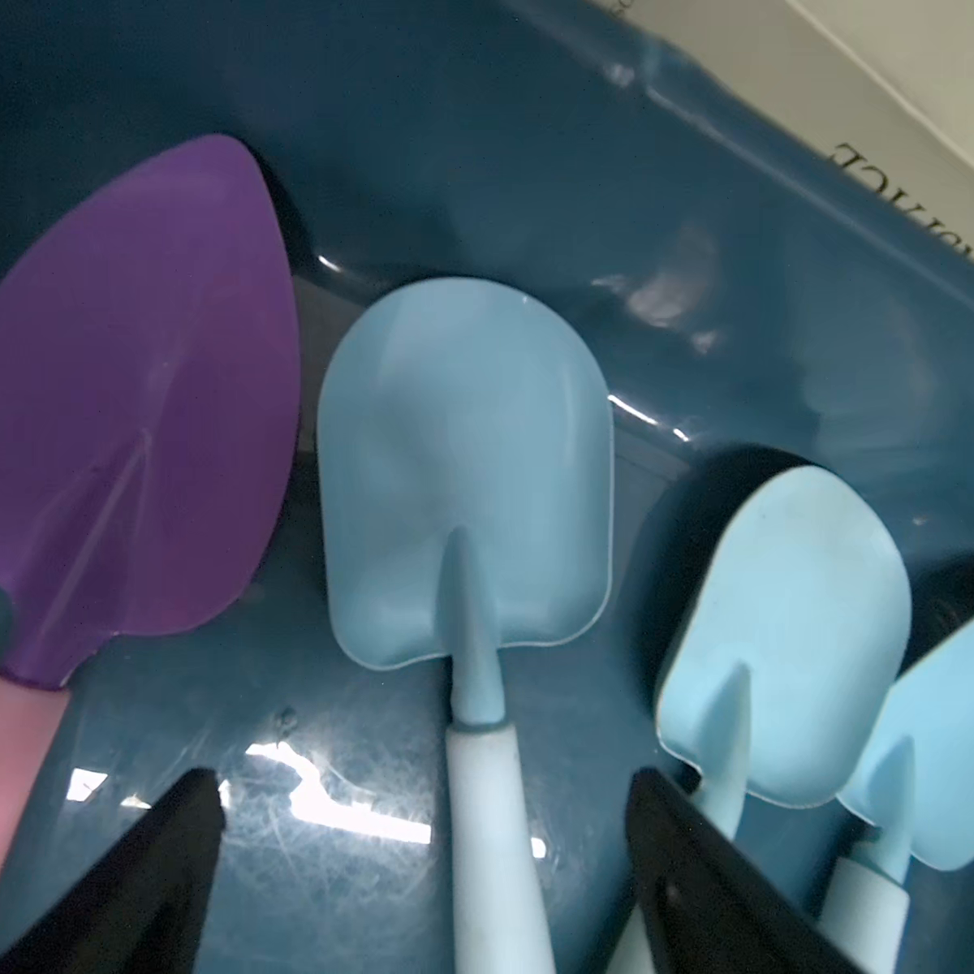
- Distance the end effector must still advance to draw level with the pale-blue shovel at (464,471), in mm? Digits only.
= 55
- Does the pale-blue shovel at (464,471) appear on the left or right relative to the tool tip?
= right
